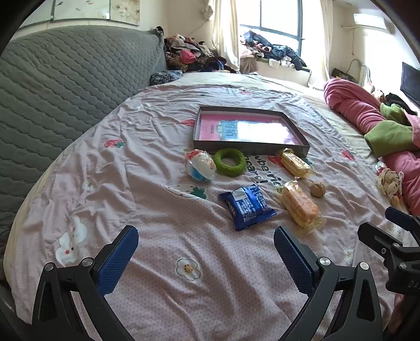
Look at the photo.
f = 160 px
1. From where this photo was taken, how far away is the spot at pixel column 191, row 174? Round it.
around 29 cm
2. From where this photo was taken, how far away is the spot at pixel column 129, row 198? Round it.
around 27 cm
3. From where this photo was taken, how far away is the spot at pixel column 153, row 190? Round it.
around 27 cm
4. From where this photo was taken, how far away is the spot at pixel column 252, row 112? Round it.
around 53 cm
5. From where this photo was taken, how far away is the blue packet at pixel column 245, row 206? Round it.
around 24 cm
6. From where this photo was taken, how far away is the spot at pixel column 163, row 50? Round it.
around 125 cm
